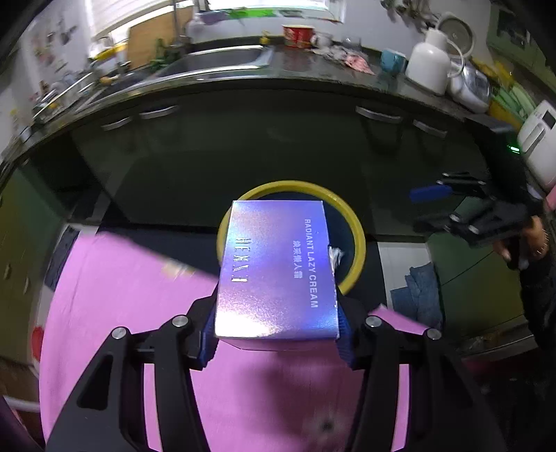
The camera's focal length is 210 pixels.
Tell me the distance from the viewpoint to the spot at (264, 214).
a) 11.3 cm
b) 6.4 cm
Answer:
a
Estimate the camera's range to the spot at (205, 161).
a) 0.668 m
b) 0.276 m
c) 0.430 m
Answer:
a
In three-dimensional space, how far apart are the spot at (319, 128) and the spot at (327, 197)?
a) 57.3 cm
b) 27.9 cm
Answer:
b
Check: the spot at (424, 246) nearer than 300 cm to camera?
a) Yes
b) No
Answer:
a
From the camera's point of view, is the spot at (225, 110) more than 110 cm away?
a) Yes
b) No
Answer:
b
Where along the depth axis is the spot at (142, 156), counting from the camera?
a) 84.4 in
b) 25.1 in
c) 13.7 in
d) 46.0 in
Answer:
b
